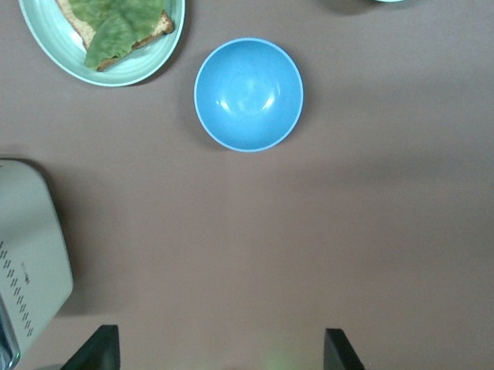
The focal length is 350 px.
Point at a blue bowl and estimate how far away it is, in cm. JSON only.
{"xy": [247, 83], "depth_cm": 47.3}
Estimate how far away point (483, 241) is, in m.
0.562
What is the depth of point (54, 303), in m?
0.523
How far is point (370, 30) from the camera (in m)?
0.447
